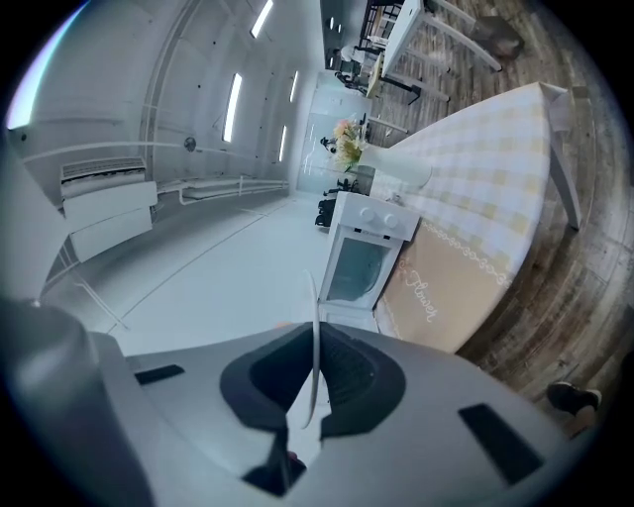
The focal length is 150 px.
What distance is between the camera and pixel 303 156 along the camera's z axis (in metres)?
4.763

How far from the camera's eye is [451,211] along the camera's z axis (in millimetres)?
292

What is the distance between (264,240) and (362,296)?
1477 mm

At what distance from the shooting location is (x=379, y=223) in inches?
16.52

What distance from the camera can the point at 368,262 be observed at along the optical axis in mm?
559

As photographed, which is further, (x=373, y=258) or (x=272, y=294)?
(x=272, y=294)

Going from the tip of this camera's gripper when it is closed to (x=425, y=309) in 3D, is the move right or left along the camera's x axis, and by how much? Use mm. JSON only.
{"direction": "right", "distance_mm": 290}

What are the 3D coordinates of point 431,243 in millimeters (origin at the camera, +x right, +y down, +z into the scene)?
(318, -24, 355)

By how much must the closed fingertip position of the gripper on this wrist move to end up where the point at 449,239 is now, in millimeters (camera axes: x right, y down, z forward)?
(327, -83, 185)

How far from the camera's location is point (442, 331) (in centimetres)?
25.0

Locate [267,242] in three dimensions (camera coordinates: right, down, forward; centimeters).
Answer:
(-59.3, -11.6, 176.7)

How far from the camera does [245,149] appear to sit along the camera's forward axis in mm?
3472

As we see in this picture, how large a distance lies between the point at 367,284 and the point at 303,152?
5.500 metres

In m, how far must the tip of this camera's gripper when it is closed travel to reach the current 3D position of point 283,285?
1.083

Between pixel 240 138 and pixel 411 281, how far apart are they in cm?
466.7

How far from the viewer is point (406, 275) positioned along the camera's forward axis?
17.59 inches

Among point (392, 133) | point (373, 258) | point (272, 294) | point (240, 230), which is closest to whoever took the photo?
point (373, 258)

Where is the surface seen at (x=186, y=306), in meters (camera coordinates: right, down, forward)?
(-0.818, 0.346, 0.735)

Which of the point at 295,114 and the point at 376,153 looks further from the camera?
the point at 295,114

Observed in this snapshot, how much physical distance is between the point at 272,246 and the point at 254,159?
400.9cm

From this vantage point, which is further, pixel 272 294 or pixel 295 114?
pixel 295 114

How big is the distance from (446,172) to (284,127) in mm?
5780

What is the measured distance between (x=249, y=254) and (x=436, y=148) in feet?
5.116

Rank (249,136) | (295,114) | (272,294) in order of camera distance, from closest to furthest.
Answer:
(272,294), (249,136), (295,114)

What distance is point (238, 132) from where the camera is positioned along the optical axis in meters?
2.926

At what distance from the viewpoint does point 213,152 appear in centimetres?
247.0

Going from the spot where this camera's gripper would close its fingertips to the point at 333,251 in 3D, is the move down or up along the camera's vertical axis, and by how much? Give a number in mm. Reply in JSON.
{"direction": "up", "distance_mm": 55}
